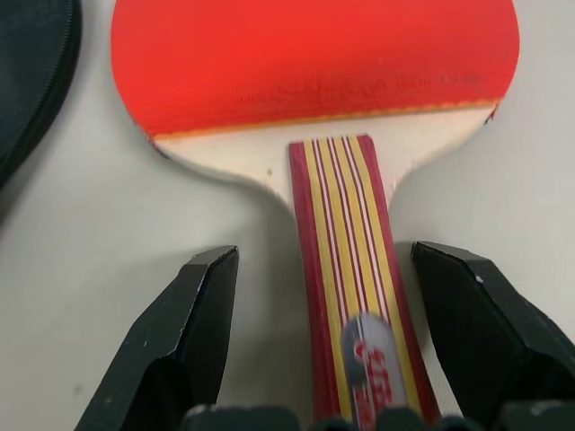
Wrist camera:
The spot at pixel [306, 247] is how far from the camera?
a: 8.9 cm
b: 18.4 cm
a: 8.9 cm
How far into the scene is the spot at pixel [348, 145], counting from the camera?
a: 5.6 cm
b: 10.0 cm
b: 10.0 cm
How far into the scene is the spot at pixel [385, 342], counting from the camera?
a: 7.6 cm
b: 3.6 cm
a: 7.6 cm
Length of the straight line joining the spot at pixel [348, 145] and the spot at pixel [385, 342]?
a: 11.1 cm
b: 23.2 cm
c: 2.5 cm
d: 5.3 cm
d: 5.3 cm
What is the depth value of the spot at pixel [214, 140]?
a: 6.8 cm
b: 2.7 cm
c: 10.8 cm
d: 4.2 cm
c: 10.8 cm
Need depth of the spot at pixel [66, 400] from the camera.
a: 60.9 cm
b: 9.6 cm
c: 17.8 cm
d: 32.9 cm
b: 9.6 cm
